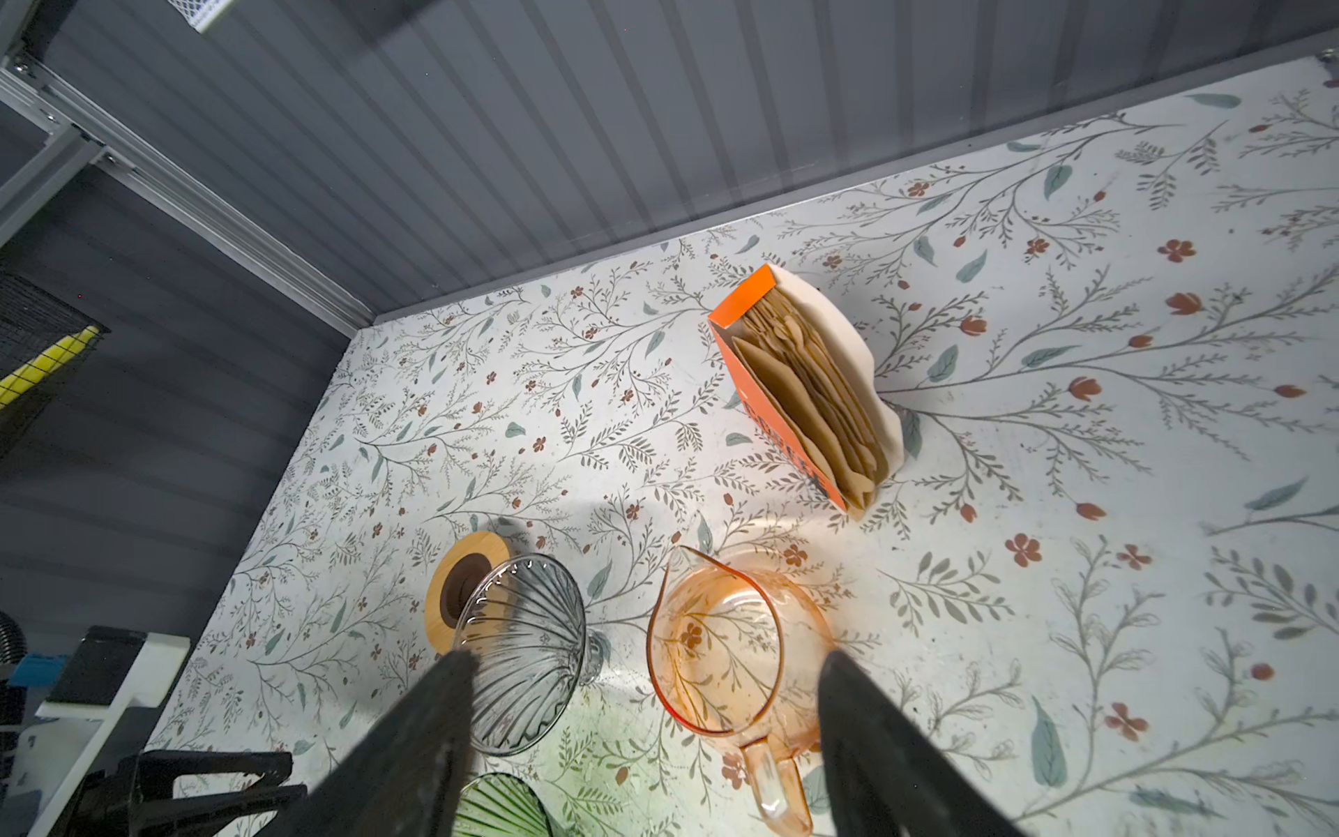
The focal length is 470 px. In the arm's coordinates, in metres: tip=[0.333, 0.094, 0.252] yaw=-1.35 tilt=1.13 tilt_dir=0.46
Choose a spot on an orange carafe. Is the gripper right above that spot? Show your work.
Orange carafe: pixel (741, 643)
Spot straight below the gripper: (825, 724)
Error right in the image ≈ -0.045 m
Error up in the image ≈ 0.045 m
Image right, in the arm's axes = (cos(yaw), sin(yaw)) = (cos(-1.35), sin(-1.35)) = (0.219, -0.976)
Image up, in the arm's axes = (-sin(yaw), cos(yaw)) = (0.976, 0.219)
Move = error right × image right + error up × image up = -0.045 × (0.219, -0.976) + 0.045 × (0.976, 0.219) = (0.034, 0.054) m
Target = tip + move = (0.333, 0.094) + (0.034, 0.054) = (0.367, 0.148) m
Length of the move = √(0.034² + 0.054²) = 0.064 m
Lined up (within 0.02 m)? 0.064 ≥ 0.02, so no
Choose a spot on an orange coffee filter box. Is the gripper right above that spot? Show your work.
Orange coffee filter box: pixel (848, 350)
Spot straight below the gripper: (825, 724)
Error right in the image ≈ 0.065 m
Error up in the image ≈ 0.178 m
Image right, in the arm's axes = (cos(yaw), sin(yaw)) = (cos(-1.35), sin(-1.35)) = (0.219, -0.976)
Image up, in the arm's axes = (-sin(yaw), cos(yaw)) = (0.976, 0.219)
Move = error right × image right + error up × image up = 0.065 × (0.219, -0.976) + 0.178 × (0.976, 0.219) = (0.188, -0.024) m
Target = tip + move = (0.333, 0.094) + (0.188, -0.024) = (0.521, 0.070) m
Length of the move = √(0.188² + (-0.024)²) = 0.190 m
Lined up (within 0.02 m)? 0.190 ≥ 0.02, so no
